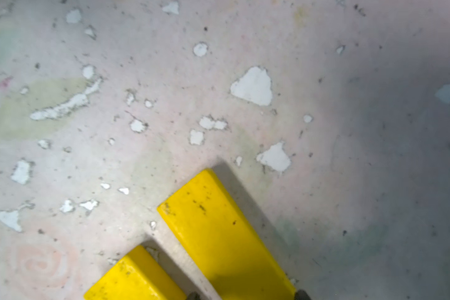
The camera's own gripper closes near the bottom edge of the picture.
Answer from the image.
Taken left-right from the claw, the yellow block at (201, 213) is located 1.9 centimetres to the left.
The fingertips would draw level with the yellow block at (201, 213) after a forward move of 1.7 centimetres.
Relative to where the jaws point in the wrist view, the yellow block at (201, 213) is 3.2 centimetres up.
